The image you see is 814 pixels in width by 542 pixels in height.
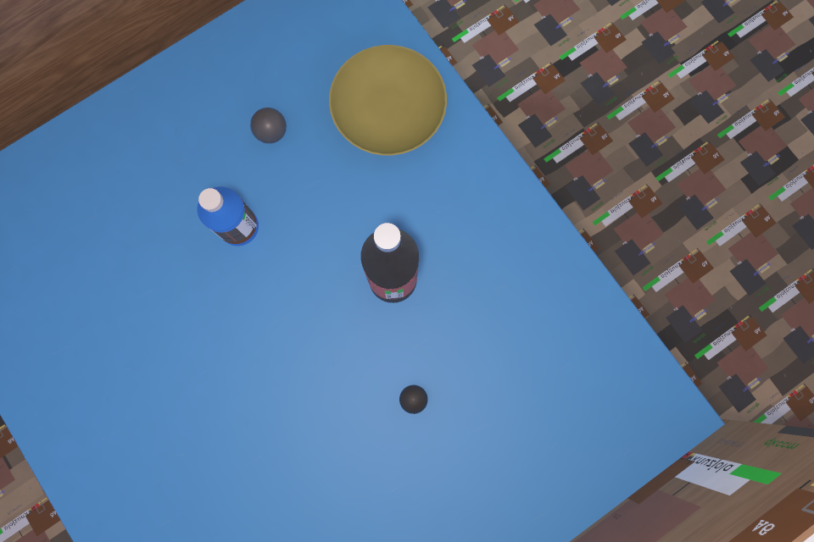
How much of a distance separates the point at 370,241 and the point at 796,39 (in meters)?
1.72

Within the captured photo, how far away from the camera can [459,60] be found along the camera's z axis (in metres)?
1.89

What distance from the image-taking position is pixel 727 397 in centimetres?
172.6

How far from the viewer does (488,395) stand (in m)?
1.00

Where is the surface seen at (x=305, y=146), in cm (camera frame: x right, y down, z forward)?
(-16.6, -20.3, 107.3)

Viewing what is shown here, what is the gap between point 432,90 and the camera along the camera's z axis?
106.8cm

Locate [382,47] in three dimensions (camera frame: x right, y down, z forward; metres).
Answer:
(-0.039, -0.361, 1.060)

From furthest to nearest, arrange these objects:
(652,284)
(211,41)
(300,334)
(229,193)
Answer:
1. (652,284)
2. (211,41)
3. (300,334)
4. (229,193)

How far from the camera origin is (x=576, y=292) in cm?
103.1

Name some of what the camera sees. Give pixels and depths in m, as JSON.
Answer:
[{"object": "bottle", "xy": [390, 263], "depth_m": 0.805}, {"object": "bowl", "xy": [387, 100], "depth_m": 1.083}]

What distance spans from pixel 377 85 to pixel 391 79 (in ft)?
0.08

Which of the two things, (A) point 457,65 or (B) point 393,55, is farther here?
(A) point 457,65

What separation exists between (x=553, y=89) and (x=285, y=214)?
1114mm

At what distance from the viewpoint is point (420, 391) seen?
3.179 ft

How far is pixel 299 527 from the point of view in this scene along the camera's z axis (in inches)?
38.20

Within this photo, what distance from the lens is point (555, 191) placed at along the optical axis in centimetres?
182.4

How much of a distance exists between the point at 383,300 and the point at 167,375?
352 millimetres

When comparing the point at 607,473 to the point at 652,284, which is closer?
the point at 607,473
